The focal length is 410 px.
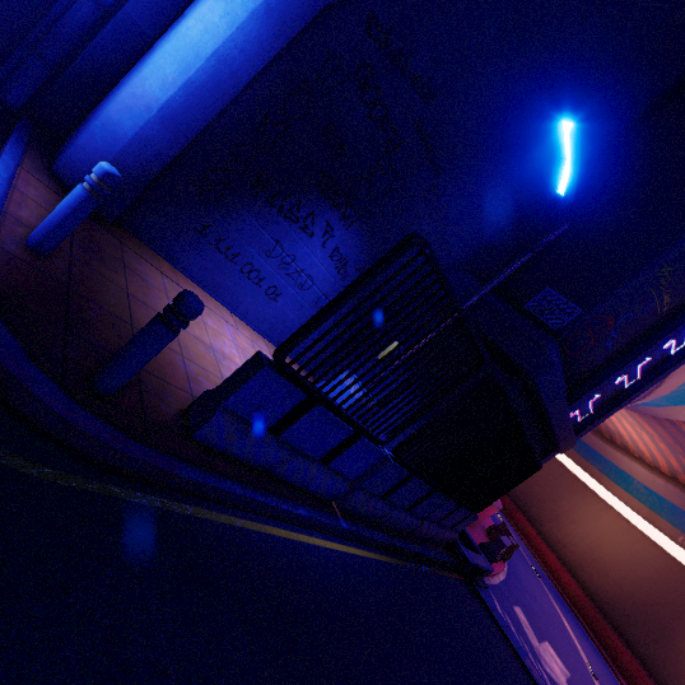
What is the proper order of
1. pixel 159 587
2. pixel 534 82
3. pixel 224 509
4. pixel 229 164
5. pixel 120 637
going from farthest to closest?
1. pixel 534 82
2. pixel 229 164
3. pixel 224 509
4. pixel 159 587
5. pixel 120 637

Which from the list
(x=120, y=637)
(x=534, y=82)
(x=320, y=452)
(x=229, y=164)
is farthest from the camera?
(x=534, y=82)

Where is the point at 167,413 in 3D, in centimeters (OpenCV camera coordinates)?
(-164, 67, 372)

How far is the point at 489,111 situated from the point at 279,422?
7082mm

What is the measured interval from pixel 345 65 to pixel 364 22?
1.86ft

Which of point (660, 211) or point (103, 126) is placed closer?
point (103, 126)

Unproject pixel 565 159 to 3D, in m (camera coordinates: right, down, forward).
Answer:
(3.64, -2.96, 6.99)

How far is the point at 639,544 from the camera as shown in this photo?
30894 millimetres

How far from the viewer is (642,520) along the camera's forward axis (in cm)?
3269

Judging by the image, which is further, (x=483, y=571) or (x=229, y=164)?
(x=483, y=571)

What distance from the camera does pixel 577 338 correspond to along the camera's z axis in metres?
8.34

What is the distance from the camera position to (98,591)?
2.22 metres

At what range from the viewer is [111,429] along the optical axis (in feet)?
9.69

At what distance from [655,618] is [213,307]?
3407 centimetres

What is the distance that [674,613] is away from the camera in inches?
994

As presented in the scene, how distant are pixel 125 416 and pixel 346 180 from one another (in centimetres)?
579

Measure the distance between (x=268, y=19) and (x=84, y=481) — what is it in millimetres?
5732

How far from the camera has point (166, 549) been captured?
2.84m

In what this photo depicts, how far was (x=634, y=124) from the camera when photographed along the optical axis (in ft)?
31.6

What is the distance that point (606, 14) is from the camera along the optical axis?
305 inches

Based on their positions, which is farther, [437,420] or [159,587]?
[437,420]

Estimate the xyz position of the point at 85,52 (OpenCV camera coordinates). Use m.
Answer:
(-3.84, -4.29, 6.17)

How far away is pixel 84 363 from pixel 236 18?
185 inches
